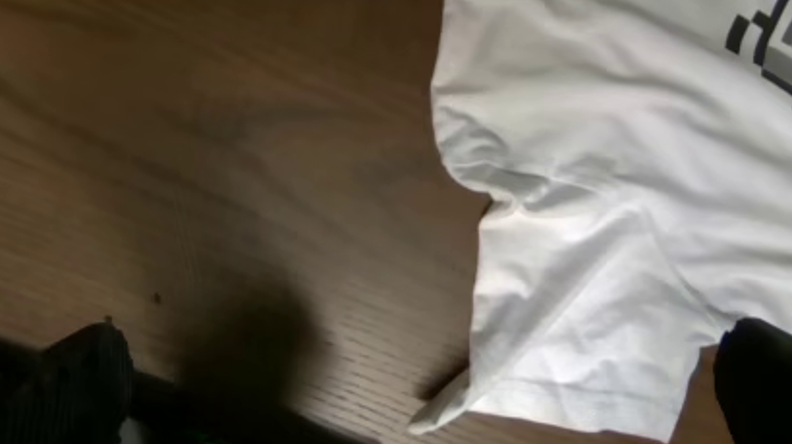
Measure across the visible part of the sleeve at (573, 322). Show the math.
True size ≈ 14.0 cm
Endpoints: (557, 425), (595, 193)
Size in pixels = √((595 - 557)² + (425 - 193)²) = 235 px
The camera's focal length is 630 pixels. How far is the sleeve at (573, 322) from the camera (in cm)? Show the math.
Depth = focal length × true size / size in pixels = 630 × 14.0 / 235 = 37.5 cm
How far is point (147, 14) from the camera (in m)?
0.36
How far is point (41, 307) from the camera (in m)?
0.37
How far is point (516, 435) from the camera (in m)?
0.38
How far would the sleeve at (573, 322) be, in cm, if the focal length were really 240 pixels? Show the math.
Depth = focal length × true size / size in pixels = 240 × 14.0 / 235 = 14.3 cm
